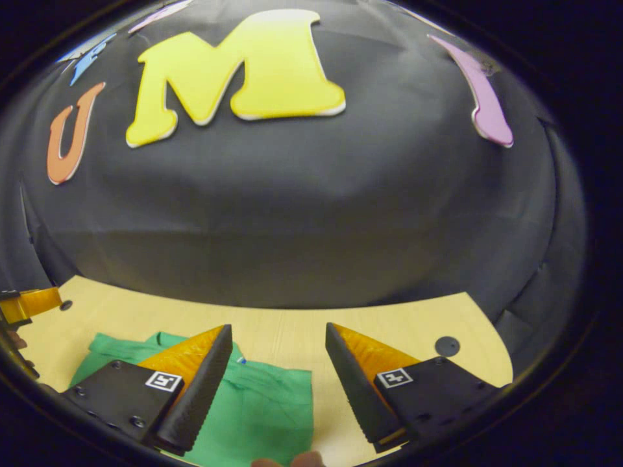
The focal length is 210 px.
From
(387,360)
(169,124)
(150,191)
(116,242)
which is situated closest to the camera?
(387,360)

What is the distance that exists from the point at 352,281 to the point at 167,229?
0.316 metres

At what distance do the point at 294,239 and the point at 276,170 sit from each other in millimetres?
110

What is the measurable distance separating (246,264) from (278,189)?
14.1 centimetres

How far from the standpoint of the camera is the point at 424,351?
247mm

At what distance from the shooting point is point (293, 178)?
0.826 ft

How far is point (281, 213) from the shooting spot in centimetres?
26.9

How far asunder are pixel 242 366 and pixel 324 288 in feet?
0.636

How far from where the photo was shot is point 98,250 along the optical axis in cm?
27.6

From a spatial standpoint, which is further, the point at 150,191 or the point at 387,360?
the point at 150,191

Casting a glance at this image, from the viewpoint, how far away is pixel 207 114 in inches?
8.40

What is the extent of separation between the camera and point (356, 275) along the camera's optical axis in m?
0.326

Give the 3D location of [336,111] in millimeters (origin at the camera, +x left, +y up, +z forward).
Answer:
(-40, 176, 222)

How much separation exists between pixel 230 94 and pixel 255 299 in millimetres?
380

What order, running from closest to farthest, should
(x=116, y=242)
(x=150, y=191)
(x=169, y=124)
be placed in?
(x=169, y=124) < (x=150, y=191) < (x=116, y=242)

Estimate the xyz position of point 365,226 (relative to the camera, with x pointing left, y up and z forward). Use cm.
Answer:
(-7.6, 1.1, 28.4)

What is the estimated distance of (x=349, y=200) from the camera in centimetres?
26.6

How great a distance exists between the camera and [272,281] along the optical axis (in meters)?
0.323

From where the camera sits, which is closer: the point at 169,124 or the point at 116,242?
the point at 169,124

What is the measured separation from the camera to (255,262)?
0.993 feet

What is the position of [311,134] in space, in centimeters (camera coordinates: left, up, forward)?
(-0.5, 14.1, 23.3)

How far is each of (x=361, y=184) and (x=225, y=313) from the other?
1.105 feet
